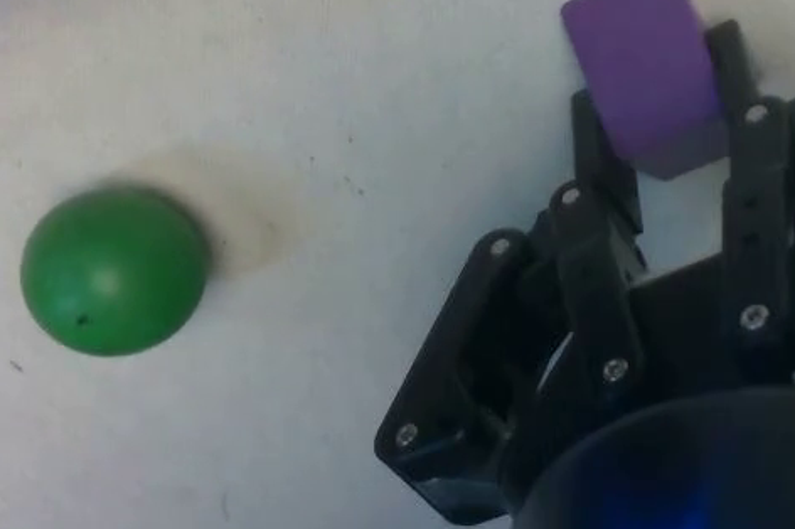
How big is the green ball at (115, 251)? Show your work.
Real size ≈ 4.1 cm
Endpoints: (115, 189), (115, 354)
Size in the image = 354 − 189 = 165 px
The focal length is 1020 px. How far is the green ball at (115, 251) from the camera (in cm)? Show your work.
Depth = focal length × real size ÷ size in the image = 1020 × 4.1 ÷ 165 = 25.3 cm
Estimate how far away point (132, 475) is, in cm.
34.5
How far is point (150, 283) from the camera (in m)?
0.252
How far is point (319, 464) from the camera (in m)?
0.343
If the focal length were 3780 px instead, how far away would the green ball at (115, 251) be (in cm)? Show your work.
Depth = focal length × real size ÷ size in the image = 3780 × 4.1 ÷ 165 = 93.9 cm
